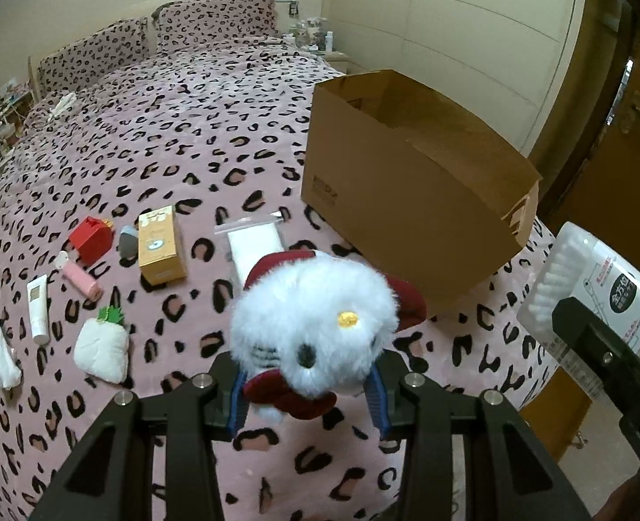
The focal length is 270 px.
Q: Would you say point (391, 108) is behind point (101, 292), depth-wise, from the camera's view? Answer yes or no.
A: yes
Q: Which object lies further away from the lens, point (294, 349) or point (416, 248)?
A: point (416, 248)
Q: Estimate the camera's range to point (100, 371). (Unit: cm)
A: 19.4 cm
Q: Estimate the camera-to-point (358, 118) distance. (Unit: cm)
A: 20.6 cm
